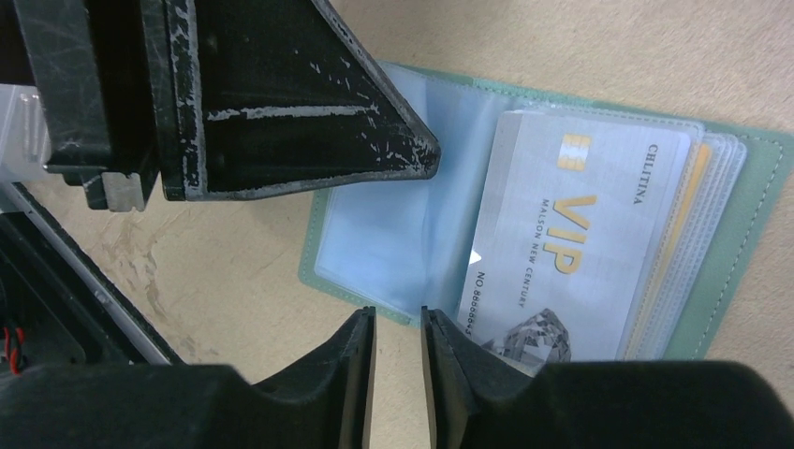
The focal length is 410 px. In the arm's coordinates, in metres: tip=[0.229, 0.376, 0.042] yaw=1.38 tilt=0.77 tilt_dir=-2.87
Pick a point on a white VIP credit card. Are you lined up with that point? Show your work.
White VIP credit card: pixel (585, 168)
Going straight down, the gripper lands at: (427, 307)
Gap right in the image ≈ 0.061 m
Gap up in the image ≈ 0.055 m
Image right, in the arm's axes = (cos(yaw), sin(yaw)) = (cos(1.38), sin(1.38)) = (0.190, 0.982)
Image up, in the arm's axes = (-sin(yaw), cos(yaw)) = (-0.982, 0.190)
Move = gap right · image right + gap up · image up = 0.061 · (0.190, 0.982) + 0.055 · (-0.982, 0.190) = (-0.042, 0.070) m
New position = tip + move = (0.229, 0.376) + (-0.042, 0.070) = (0.187, 0.446) m
Distance to move = √((-0.042)² + 0.070²) = 0.082 m
Lined up (within 0.02 m)? 0.082 ≥ 0.02, so no
